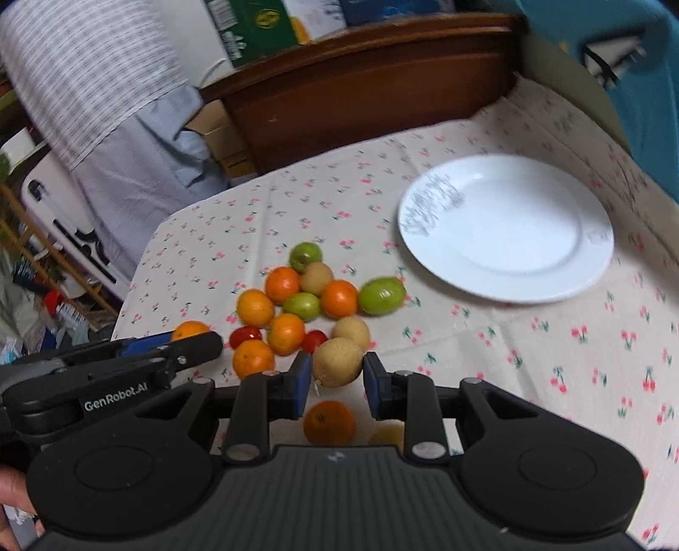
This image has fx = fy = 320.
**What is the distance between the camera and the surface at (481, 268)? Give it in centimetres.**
22.7 centimetres

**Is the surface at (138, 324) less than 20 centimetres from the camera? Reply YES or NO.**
NO

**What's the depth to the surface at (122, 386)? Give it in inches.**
4.2 inches

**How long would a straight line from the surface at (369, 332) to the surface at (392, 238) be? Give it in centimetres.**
10.9 centimetres

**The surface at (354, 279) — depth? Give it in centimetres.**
27.3 centimetres

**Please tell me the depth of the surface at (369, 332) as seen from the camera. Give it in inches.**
8.6 inches

